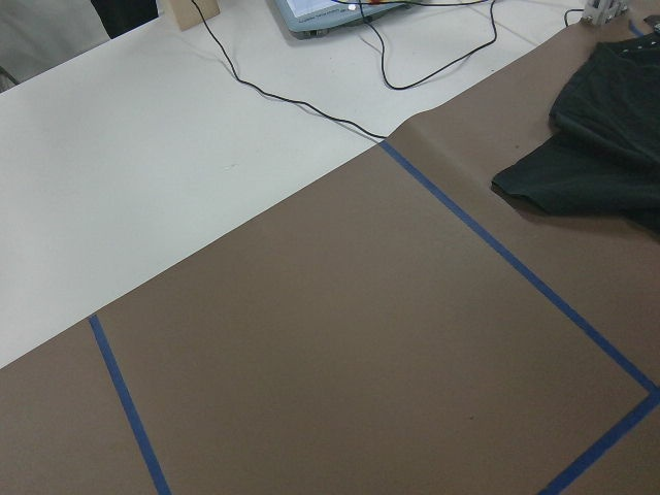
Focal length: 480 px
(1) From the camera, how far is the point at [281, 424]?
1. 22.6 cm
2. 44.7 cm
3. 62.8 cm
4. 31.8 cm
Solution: 2
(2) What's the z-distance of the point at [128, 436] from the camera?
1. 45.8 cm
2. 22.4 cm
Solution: 1
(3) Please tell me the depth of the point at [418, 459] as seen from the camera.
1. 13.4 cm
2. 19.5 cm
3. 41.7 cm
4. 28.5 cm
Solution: 3
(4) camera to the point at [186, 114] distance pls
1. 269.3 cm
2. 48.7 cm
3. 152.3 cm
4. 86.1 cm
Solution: 4
